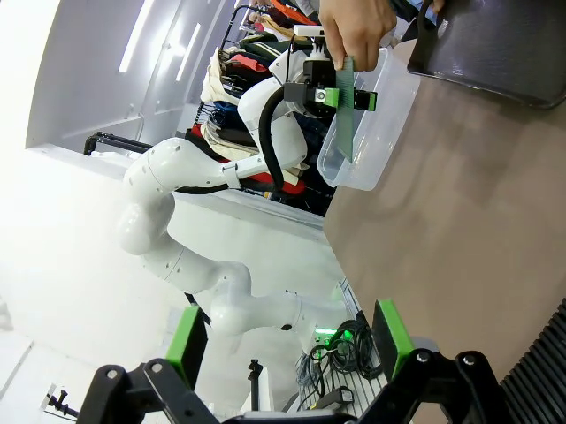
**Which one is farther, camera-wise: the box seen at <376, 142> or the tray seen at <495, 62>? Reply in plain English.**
Farther: the box

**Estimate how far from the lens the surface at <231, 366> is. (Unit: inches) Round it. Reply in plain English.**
Depth: 92 inches.

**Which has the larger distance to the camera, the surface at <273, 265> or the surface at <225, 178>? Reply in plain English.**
The surface at <273, 265> is the more distant one.

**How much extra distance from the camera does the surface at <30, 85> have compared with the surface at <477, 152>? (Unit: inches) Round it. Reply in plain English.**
Estimated 41 inches.

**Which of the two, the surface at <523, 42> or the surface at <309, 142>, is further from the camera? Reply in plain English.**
Farther: the surface at <309, 142>

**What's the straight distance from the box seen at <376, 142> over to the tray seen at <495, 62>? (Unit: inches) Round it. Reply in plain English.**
Approximately 12 inches.

